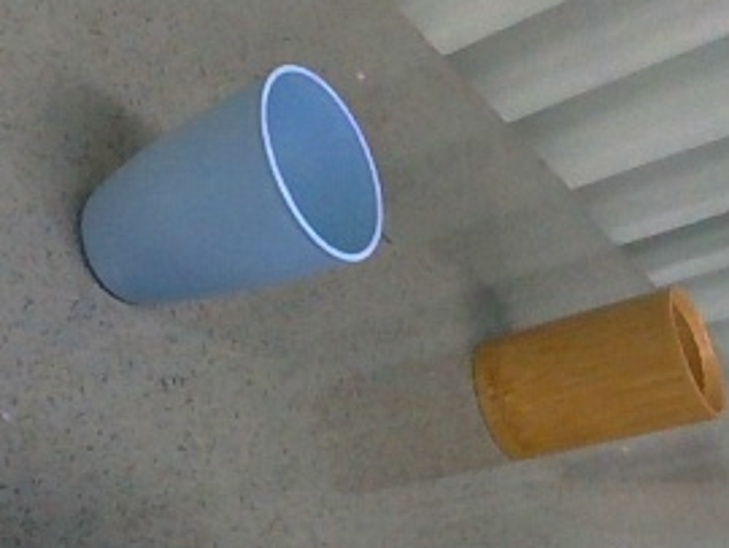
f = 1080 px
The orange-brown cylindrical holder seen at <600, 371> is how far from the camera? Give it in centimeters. 66.6
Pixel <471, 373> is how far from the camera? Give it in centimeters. 70.1
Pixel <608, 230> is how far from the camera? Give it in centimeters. 105.3
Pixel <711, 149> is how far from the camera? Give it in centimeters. 96.6
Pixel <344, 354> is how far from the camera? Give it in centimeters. 57.5
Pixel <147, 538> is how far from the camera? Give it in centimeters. 40.5
